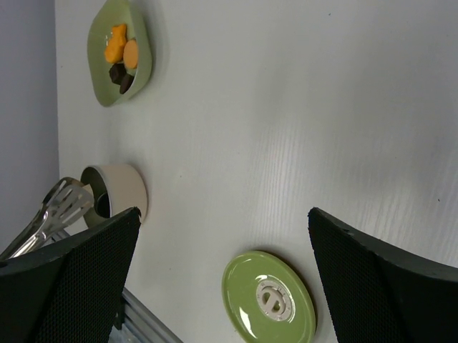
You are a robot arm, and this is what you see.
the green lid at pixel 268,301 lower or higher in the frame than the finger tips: Lower.
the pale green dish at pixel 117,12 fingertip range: 41 centimetres.
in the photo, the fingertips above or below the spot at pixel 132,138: Below.
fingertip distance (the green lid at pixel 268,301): 19 centimetres.
